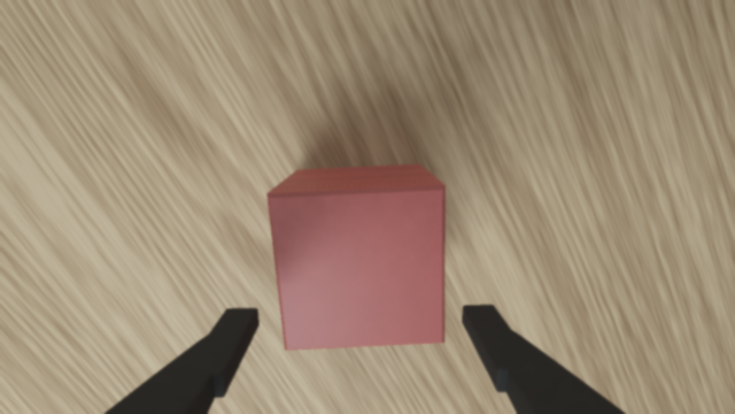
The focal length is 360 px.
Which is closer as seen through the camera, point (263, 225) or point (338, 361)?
point (263, 225)

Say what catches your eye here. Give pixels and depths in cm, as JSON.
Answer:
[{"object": "cube", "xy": [360, 257], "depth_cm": 13.0}]

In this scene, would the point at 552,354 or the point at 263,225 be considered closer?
the point at 263,225

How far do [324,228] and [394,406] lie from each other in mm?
150

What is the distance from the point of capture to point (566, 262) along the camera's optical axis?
0.198 metres

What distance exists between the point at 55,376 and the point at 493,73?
11.70 inches

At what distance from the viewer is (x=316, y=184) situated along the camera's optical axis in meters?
0.138

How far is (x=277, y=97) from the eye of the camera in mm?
176

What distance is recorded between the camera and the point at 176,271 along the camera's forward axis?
19.7cm

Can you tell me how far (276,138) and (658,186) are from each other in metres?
0.199

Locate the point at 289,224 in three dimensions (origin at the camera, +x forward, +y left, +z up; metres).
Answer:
(0.126, 0.027, -0.006)

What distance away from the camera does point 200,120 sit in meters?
0.178

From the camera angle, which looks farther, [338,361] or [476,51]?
[338,361]

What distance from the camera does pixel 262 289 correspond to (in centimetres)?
20.0

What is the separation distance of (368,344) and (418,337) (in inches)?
0.77

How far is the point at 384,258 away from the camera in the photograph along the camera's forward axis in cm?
13.0

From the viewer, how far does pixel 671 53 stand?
17.3 cm

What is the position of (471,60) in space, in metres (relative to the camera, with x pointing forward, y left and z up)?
(0.173, -0.050, 0.070)
